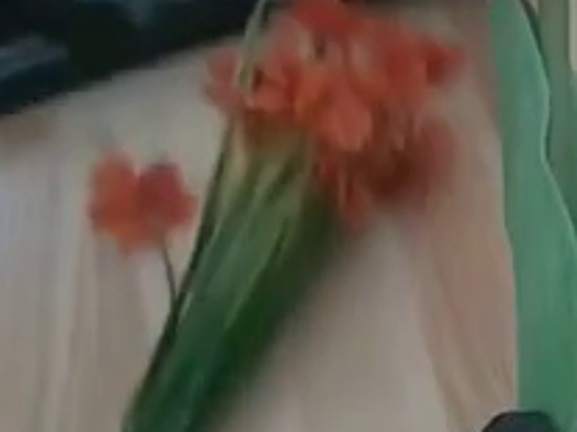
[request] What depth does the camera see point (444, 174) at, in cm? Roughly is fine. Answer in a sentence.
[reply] Its depth is about 32 centimeters.
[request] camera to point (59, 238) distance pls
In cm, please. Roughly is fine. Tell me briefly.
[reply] About 38 centimeters.
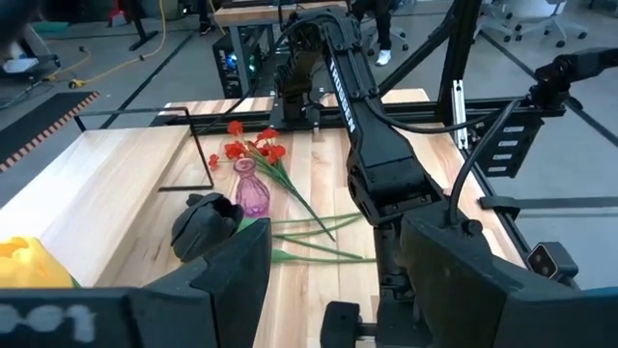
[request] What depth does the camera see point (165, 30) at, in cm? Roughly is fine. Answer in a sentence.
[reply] Its depth is about 439 centimeters.
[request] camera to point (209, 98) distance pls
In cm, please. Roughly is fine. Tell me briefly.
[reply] About 278 centimeters.
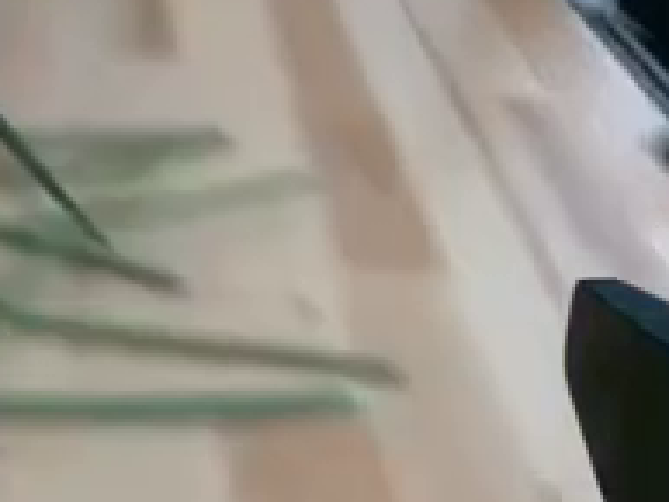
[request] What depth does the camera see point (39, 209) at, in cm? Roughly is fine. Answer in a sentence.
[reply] Its depth is about 40 centimeters.
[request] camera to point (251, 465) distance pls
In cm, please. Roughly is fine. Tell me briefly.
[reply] About 32 centimeters.
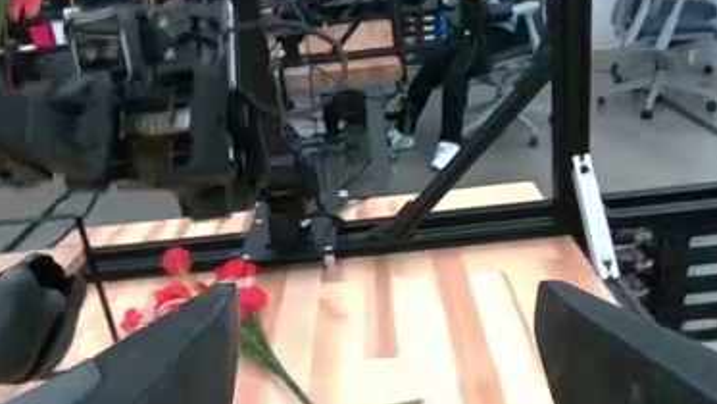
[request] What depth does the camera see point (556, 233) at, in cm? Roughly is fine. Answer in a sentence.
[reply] Its depth is about 81 centimeters.
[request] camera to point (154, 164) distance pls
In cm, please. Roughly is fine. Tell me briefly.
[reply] About 35 centimeters.
